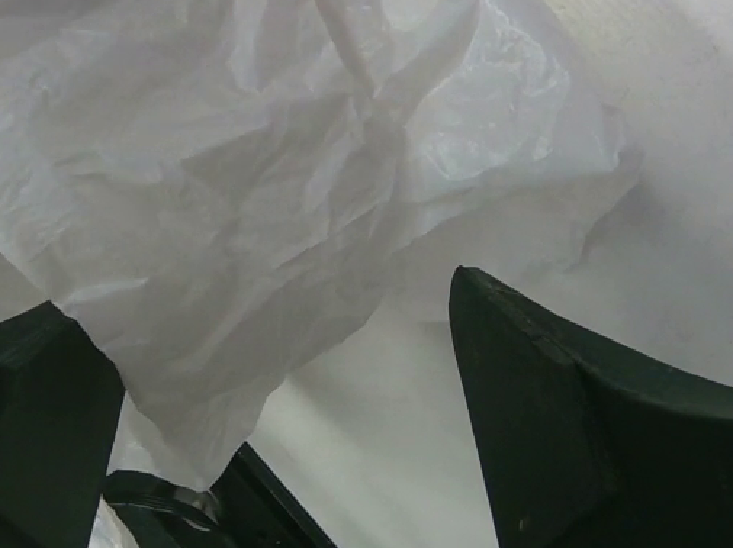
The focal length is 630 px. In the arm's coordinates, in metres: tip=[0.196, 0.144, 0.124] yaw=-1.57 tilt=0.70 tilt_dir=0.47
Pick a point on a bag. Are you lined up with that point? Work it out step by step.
Bag: at (26, 94)
Where the gripper would land if lowered vertically: (403, 178)
Error right in the picture ≈ -0.035 m
Error up in the picture ≈ 0.045 m
Picture right, in the arm's axes = (cos(yaw), sin(yaw)) = (cos(-1.57), sin(-1.57)) = (0.001, -1.000)
Picture up, in the arm's axes = (-sin(yaw), cos(yaw)) = (1.000, 0.001)
Move = error right * picture right + error up * picture up = -0.035 * (0.001, -1.000) + 0.045 * (1.000, 0.001) = (0.045, 0.035) m
Target = tip + move = (0.196, 0.144) + (0.045, 0.035) = (0.241, 0.179) m
Length of the move = sqrt(0.045^2 + 0.035^2) = 0.057 m
Lined up (within 0.02 m)? 0.057 >= 0.02, so no
